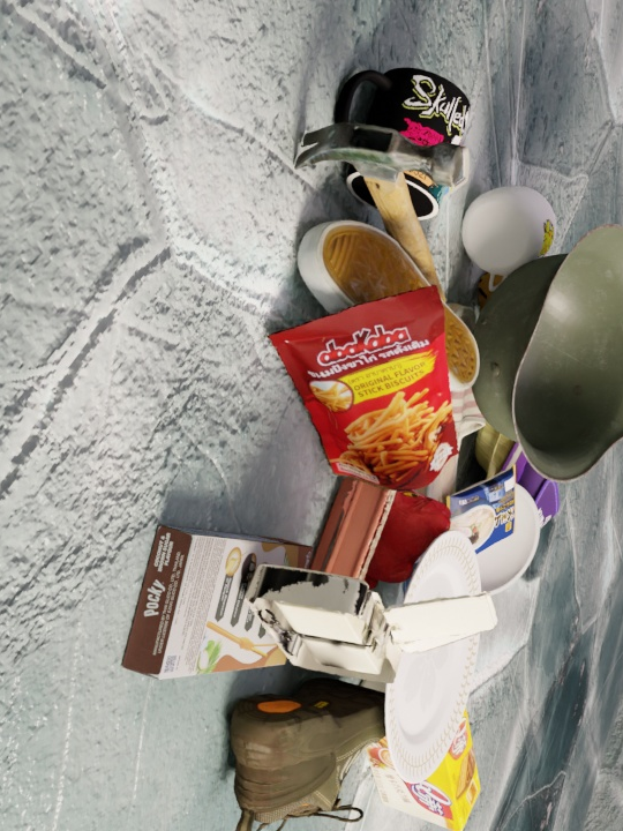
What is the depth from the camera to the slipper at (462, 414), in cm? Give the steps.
Edges: (460, 305), (432, 498)
True size parallel to the image plane ≈ 21.8 cm
Size in the image = √((460 − 432)² + (498 − 305)²) = 195 px
Focal length ≈ 1060 px
Depth = focal length × true size / size in the image = 1060 × 21.8 / 195 = 118.5 cm
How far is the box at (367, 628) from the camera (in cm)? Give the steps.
Edges: (246, 592), (493, 627)
True size parallel to the image plane ≈ 19.6 cm
Size in the image = √((493 − 246)² + (627 − 592)²) = 249 px
Depth = focal length × true size / size in the image = 1060 × 19.6 / 249 = 83.4 cm
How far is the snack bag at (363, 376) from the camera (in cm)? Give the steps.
Edges: (353, 306), (415, 490)
True size parallel to the image plane ≈ 16.5 cm
Size in the image = √((415 − 353)² + (490 − 306)²) = 194 px
Depth = focal length × true size / size in the image = 1060 × 16.5 / 194 = 90.2 cm
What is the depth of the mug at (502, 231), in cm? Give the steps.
Edges: (467, 256), (549, 202)
True size parallel to the image plane ≈ 10.8 cm
Size in the image = √((549 − 467)² + (256 − 202)²) = 98 px
Depth = focal length × true size / size in the image = 1060 × 10.8 / 98 = 116.8 cm
